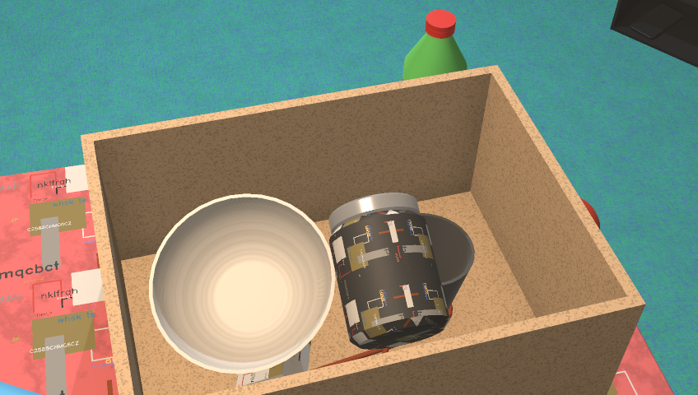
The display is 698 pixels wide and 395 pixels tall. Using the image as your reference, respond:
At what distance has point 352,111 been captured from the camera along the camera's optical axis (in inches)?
35.52

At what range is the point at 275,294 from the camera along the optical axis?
82.2 centimetres

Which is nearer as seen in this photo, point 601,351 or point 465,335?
point 465,335

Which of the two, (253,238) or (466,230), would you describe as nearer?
(253,238)

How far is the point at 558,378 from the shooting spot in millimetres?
780

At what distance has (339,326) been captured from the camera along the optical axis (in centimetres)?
91.3

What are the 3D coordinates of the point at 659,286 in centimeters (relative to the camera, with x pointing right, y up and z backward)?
(61.6, -17.7, -188.1)

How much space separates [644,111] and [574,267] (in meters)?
1.528

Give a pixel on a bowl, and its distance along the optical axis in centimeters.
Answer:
(242,283), 82.7 centimeters

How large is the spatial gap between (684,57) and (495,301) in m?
1.656

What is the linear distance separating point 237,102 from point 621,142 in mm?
890

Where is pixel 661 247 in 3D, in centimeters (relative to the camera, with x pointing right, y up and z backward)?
(64.3, -10.3, -195.2)

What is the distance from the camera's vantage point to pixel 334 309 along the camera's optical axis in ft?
3.040

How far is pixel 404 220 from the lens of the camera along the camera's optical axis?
750 mm

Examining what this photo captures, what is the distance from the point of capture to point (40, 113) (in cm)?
217.2

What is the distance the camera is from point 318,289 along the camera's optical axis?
0.804 meters

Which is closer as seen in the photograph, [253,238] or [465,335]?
[465,335]

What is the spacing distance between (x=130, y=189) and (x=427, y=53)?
322mm
